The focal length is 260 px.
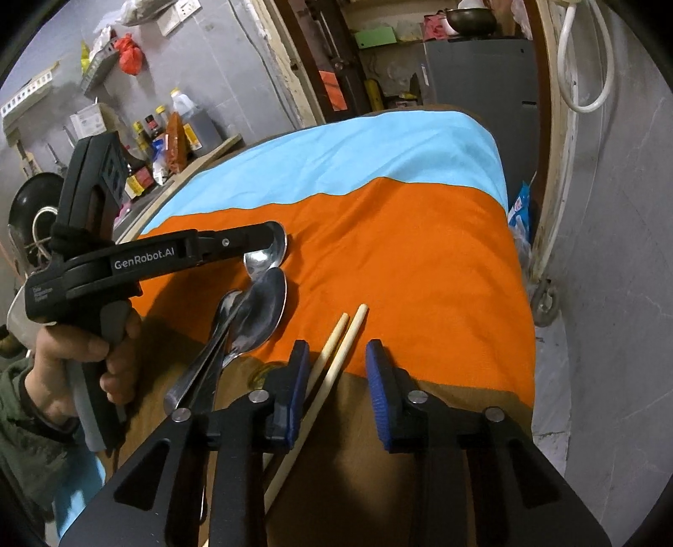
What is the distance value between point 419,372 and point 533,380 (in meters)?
0.064

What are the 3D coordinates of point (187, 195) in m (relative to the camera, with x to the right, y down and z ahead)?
(-0.233, -0.136, 0.348)

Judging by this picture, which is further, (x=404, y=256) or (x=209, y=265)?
(x=209, y=265)

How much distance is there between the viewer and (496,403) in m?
0.086

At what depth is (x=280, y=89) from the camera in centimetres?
55.0

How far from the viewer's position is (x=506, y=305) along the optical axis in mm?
115

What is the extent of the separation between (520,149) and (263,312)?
1.136 m

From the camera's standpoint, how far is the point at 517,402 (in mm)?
84

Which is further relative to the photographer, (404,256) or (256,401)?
(404,256)

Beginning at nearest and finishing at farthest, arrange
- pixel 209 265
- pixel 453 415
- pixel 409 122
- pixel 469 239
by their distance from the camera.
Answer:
1. pixel 453 415
2. pixel 469 239
3. pixel 209 265
4. pixel 409 122

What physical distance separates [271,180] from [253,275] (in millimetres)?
145

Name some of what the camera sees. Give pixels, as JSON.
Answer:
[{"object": "wok", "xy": [30, 197]}]

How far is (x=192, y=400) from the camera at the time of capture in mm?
124

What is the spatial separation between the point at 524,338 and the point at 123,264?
205 mm

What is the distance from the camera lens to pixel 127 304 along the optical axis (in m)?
0.124

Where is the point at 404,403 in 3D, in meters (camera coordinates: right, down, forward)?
(0.024, 0.041, 0.078)

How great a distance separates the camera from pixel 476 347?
0.104 meters

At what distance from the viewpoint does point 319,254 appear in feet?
0.589
